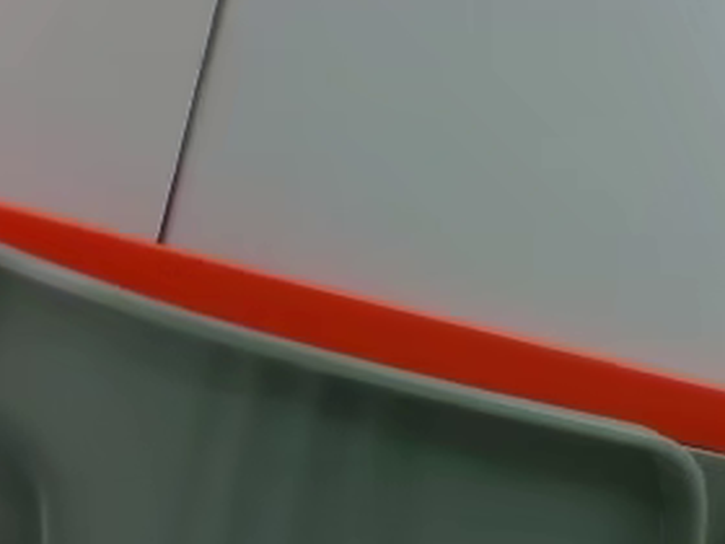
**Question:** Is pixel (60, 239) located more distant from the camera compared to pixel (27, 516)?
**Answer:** yes

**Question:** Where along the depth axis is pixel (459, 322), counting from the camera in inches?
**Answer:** approximately 20.6 inches

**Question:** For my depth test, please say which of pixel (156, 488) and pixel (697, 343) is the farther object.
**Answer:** pixel (697, 343)

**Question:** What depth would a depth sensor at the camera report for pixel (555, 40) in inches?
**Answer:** approximately 21.1 inches

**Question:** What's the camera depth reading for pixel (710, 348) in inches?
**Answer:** approximately 23.1 inches

